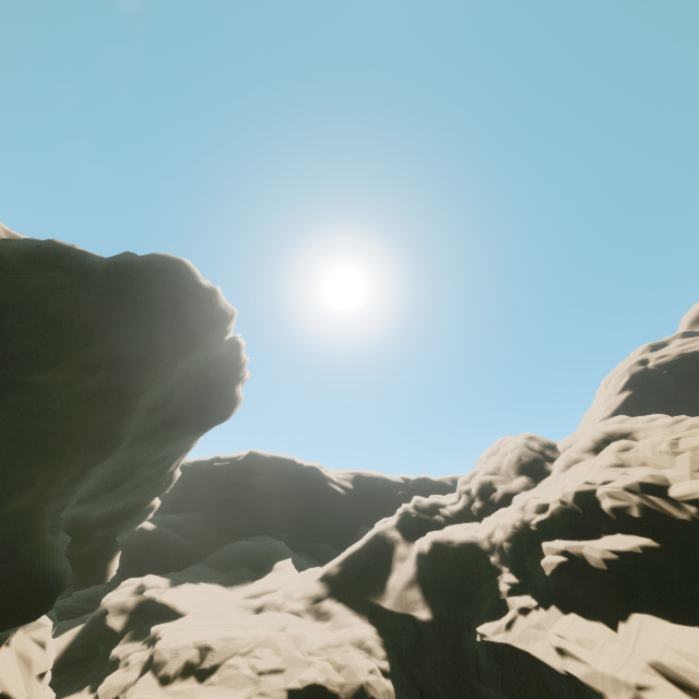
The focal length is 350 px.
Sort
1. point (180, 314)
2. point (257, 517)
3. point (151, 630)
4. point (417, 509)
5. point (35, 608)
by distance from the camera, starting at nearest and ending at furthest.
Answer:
1. point (35, 608)
2. point (180, 314)
3. point (151, 630)
4. point (417, 509)
5. point (257, 517)

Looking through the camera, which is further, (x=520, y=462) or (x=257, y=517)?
(x=257, y=517)

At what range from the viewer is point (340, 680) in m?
18.9

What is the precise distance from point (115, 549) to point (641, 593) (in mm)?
30756

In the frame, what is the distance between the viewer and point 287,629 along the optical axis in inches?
866

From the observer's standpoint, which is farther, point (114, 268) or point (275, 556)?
point (275, 556)

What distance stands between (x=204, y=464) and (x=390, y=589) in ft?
111

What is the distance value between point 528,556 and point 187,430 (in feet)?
72.1

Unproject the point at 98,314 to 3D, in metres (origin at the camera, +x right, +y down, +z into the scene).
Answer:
(-10.81, -1.53, 15.08)

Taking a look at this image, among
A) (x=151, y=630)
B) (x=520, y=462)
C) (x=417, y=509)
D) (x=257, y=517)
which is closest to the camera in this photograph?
(x=151, y=630)

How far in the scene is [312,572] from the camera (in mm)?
29375

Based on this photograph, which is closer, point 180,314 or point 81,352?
point 81,352

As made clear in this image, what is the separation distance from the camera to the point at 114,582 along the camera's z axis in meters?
33.8

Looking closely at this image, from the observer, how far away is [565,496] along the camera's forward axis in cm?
1945

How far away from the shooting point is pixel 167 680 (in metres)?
17.1

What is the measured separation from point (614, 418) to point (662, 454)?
265 inches

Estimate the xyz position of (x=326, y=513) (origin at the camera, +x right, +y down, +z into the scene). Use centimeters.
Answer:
(-347, 2429, 5166)

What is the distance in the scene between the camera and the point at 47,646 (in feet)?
42.5

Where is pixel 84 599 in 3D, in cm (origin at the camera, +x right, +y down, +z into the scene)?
(-2501, 2356, 3300)

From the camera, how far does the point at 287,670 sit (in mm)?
18922

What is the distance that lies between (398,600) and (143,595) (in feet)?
61.3

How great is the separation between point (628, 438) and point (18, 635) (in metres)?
32.3

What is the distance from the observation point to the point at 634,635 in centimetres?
1252
